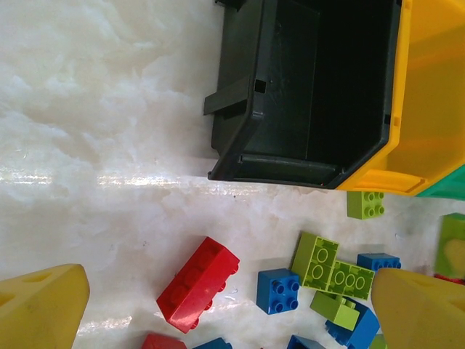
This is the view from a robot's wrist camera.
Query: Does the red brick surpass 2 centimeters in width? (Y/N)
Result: Y.
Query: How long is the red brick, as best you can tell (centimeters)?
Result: Around 6.3 centimeters.
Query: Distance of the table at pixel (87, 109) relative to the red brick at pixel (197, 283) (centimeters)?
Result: Around 14.3 centimeters.
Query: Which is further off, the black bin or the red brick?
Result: The black bin.
